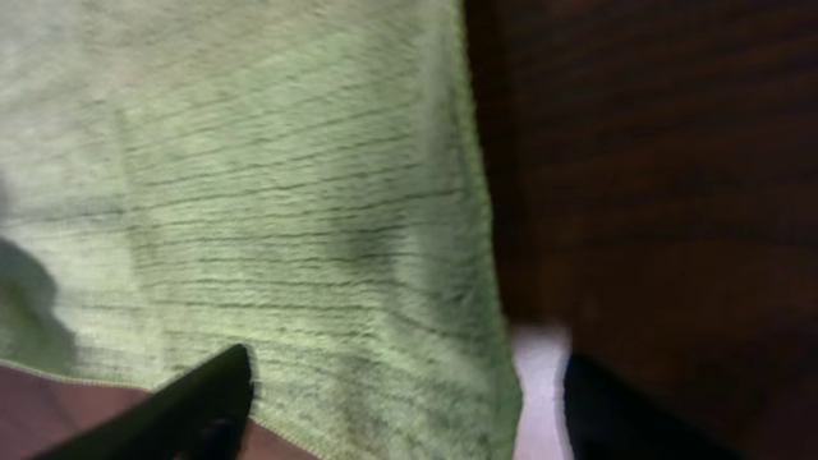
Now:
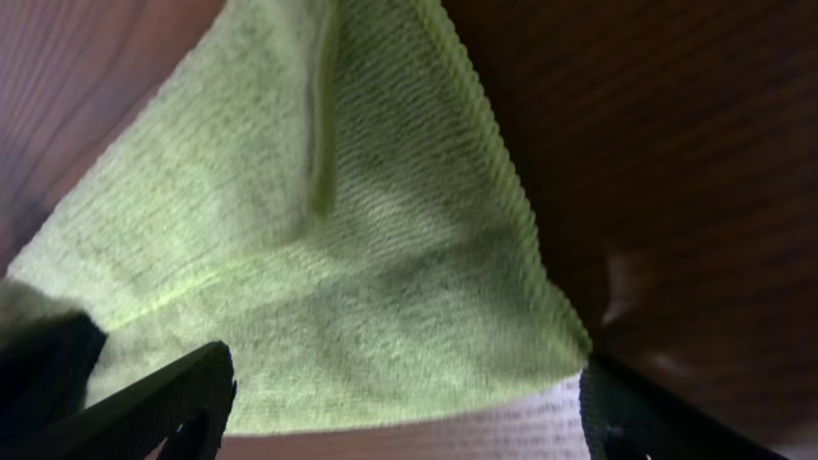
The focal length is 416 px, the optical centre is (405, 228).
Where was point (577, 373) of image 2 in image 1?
moved
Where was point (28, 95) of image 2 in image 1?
out of view
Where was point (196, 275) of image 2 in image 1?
out of view
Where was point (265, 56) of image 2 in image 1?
out of view
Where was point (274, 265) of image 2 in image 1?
out of view
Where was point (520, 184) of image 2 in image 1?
moved
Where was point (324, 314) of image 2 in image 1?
out of view
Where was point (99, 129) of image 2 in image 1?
out of view
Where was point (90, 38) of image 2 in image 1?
out of view
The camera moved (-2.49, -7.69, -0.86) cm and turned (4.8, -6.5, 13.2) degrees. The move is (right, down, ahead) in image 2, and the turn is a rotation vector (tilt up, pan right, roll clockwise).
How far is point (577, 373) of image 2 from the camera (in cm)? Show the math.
Match in image 1: it moved, so can't triangulate
Depth by eye ≈ 9.5 cm
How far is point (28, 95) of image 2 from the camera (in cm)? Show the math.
Match in image 1: out of view, so can't triangulate
Depth by eye ≈ 21.3 cm
